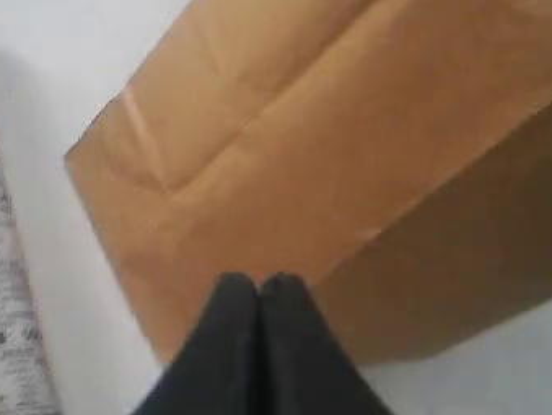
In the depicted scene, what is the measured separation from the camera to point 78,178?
41.9 cm

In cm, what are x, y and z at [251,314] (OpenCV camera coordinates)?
(-0.3, 1.3, 10.2)

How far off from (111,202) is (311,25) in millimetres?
150

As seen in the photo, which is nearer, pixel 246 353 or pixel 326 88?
pixel 246 353

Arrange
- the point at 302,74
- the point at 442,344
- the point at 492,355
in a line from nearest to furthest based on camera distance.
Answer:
the point at 302,74, the point at 442,344, the point at 492,355

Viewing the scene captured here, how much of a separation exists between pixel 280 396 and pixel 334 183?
0.758 feet

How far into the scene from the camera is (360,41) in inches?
11.72

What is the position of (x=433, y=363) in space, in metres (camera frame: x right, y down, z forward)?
(0.099, 0.098, 0.527)

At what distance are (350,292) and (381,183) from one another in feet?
0.196

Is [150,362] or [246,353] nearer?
[246,353]

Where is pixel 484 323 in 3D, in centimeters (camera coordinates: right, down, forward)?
(10.7, 5.8, 42.6)

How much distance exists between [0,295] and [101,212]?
83 mm

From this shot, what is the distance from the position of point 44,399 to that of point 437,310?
7.04 inches

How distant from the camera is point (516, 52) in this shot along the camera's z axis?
274mm

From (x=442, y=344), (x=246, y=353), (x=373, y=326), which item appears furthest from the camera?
(x=442, y=344)

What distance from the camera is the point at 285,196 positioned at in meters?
0.326

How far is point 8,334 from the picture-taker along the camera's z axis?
329 mm

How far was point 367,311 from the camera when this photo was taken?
0.366m

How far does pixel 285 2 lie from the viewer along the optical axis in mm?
312

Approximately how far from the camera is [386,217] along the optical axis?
0.310m

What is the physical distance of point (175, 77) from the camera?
35.3 cm

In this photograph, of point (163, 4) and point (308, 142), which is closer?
point (308, 142)

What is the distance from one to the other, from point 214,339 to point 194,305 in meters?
0.279
